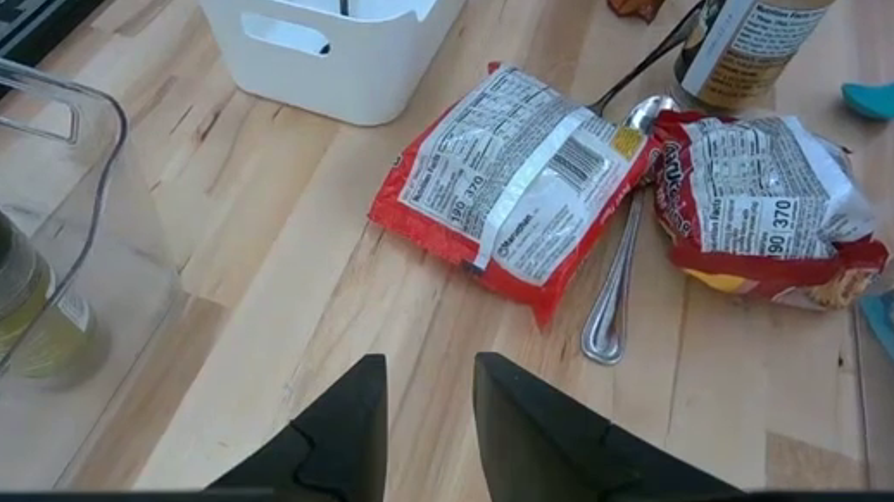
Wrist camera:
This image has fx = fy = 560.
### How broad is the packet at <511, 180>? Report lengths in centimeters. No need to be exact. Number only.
10

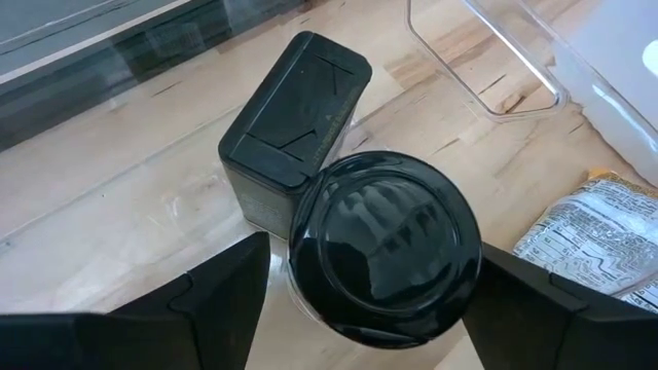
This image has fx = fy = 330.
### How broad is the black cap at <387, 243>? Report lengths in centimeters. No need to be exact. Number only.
4

